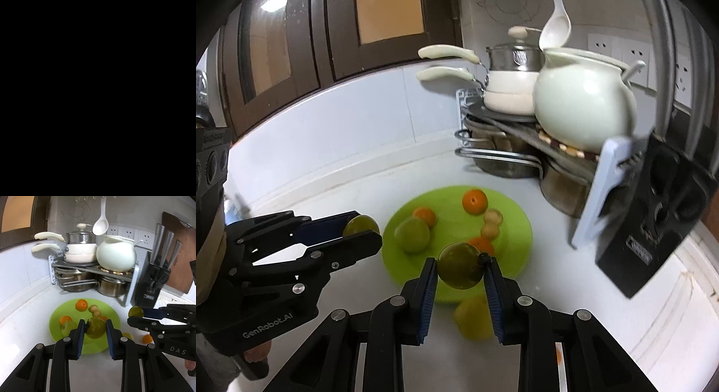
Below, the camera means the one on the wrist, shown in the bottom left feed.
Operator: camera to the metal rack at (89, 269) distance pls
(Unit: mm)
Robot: approximately 348 mm
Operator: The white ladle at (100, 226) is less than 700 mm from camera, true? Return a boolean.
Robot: true
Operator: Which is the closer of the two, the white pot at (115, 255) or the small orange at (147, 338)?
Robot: the small orange
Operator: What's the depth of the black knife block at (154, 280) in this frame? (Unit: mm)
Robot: approximately 278 mm
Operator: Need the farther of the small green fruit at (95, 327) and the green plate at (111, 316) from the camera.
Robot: the green plate
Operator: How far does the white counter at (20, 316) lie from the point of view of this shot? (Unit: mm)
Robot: approximately 263 mm
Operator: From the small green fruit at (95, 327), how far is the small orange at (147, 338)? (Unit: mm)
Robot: approximately 208 mm
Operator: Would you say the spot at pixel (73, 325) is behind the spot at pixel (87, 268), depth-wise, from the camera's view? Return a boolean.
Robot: false
